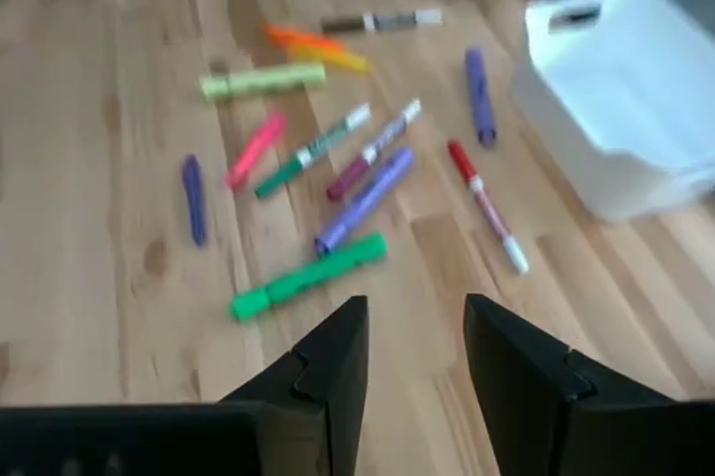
Query: Suppose someone pokes the red marker at pixel [486, 205] so it slides left in the picture; does it go away from the centre or toward the centre of the frame?
Result: toward the centre
Query: Someone named the side of the red marker at pixel [486, 205] that the green marker at pixel [309, 277] is on and got it right. Which side did they name, left or right?
Result: left
Query: To push the white tray at pixel [665, 107] off the nearer of the photo's left and right edges, which side of it do I poke, right or left?
Result: left
Query: Would the white tray at pixel [665, 107] have to move leftward in the picture to reach its centre?
Result: yes
